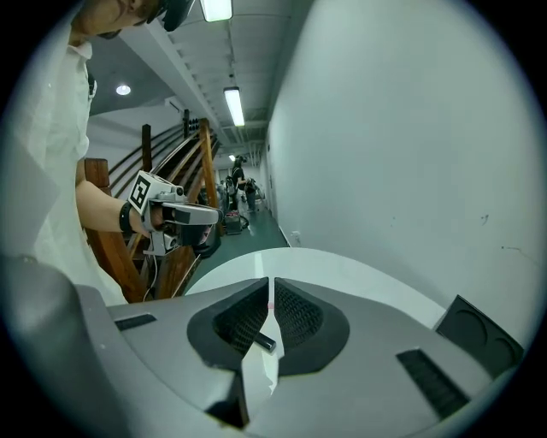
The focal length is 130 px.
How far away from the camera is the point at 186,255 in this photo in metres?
1.38

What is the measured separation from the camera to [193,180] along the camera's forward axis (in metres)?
1.80

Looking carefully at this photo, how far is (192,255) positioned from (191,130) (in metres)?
4.35

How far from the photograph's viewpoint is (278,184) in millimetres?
2100

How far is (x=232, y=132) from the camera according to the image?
2.74 metres

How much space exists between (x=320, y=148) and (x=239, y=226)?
228.3cm

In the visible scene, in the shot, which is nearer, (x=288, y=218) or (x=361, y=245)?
(x=361, y=245)

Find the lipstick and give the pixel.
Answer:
(263, 342)

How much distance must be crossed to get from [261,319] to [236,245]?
7.433ft

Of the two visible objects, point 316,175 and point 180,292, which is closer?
point 316,175

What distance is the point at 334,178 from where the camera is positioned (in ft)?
1.96

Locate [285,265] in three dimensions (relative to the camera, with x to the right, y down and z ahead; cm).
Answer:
(3.9, 15.7, 39.2)

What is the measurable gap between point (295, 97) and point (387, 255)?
1.26m

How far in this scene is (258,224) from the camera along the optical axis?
3.09 metres

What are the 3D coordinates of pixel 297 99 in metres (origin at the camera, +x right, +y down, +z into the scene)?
(0.191, -0.953, 0.835)

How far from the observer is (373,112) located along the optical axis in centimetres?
28.6

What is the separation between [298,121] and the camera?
898mm

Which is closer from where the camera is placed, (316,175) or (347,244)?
(347,244)
